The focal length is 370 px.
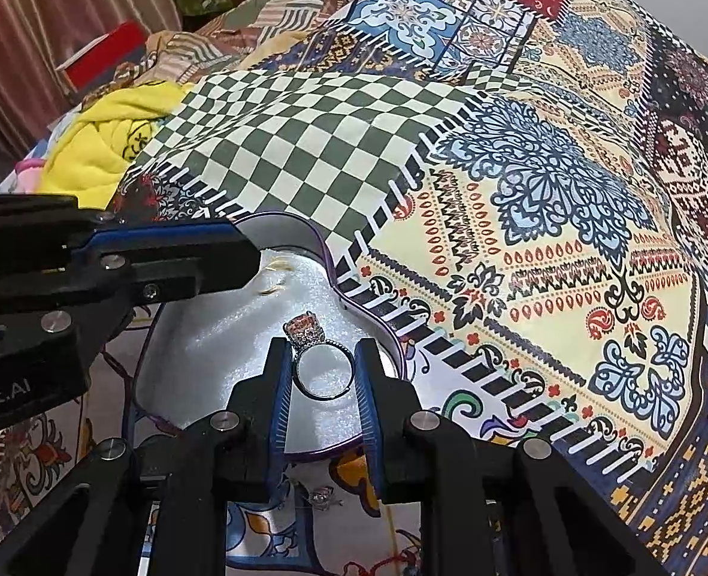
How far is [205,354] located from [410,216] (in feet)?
0.351

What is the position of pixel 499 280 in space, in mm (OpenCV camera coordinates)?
(59, -2, 143)

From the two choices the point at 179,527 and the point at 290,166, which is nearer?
the point at 179,527

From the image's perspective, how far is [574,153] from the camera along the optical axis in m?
0.181

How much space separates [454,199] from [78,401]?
0.210 metres

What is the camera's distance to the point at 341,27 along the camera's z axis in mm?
341

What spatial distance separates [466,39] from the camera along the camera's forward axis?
1.186ft

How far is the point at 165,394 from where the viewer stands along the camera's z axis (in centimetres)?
11.7

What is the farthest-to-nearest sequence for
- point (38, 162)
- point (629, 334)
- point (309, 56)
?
point (38, 162)
point (309, 56)
point (629, 334)

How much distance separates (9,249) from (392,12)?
435 millimetres

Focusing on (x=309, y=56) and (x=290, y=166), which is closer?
(x=290, y=166)

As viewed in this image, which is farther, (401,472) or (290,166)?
(290,166)

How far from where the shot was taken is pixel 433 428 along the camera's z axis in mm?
78

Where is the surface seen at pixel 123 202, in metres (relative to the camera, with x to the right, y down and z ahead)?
(-0.165, -0.060, 0.224)

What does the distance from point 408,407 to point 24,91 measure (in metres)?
1.777

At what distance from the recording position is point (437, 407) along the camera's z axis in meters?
0.143

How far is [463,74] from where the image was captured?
1.075 feet

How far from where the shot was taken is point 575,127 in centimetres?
22.0

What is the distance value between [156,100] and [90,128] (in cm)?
9.3

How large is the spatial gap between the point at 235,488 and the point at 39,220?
9.9cm

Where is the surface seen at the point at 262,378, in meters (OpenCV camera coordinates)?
(-0.024, 0.025, 0.096)

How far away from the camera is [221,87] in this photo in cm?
27.4

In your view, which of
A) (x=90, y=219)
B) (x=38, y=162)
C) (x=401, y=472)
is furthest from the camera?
(x=38, y=162)
